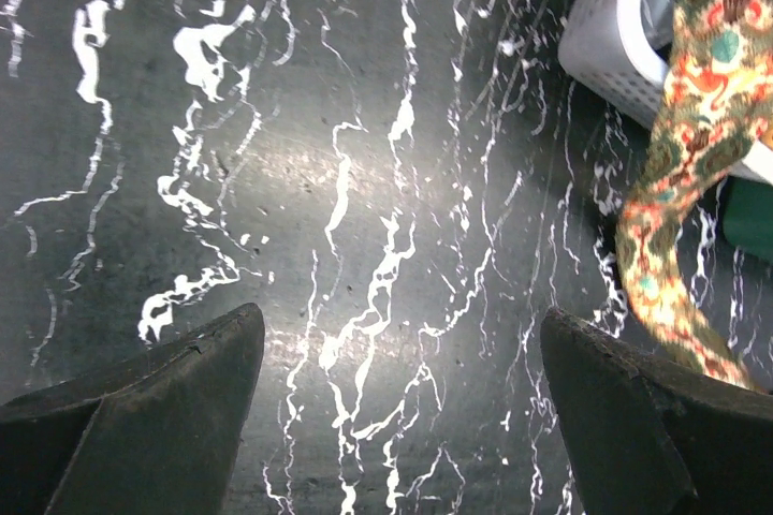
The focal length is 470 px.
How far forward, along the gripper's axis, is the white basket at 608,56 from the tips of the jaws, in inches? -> About 7.5 in
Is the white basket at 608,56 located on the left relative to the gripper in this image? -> Nope
